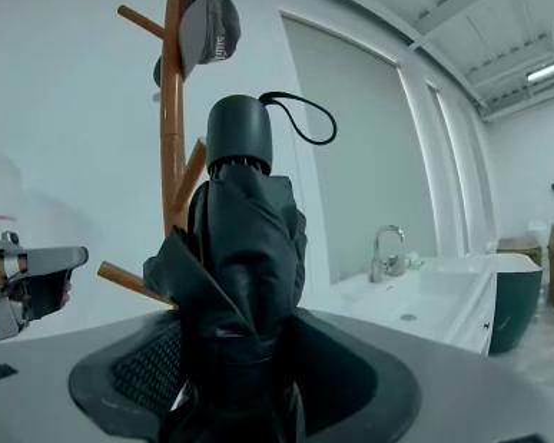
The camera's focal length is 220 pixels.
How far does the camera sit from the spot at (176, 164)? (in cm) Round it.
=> 23 cm
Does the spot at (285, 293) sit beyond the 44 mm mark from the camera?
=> Yes
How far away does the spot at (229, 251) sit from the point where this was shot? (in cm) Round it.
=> 9 cm
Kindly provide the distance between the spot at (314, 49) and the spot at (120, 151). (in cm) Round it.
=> 138 cm
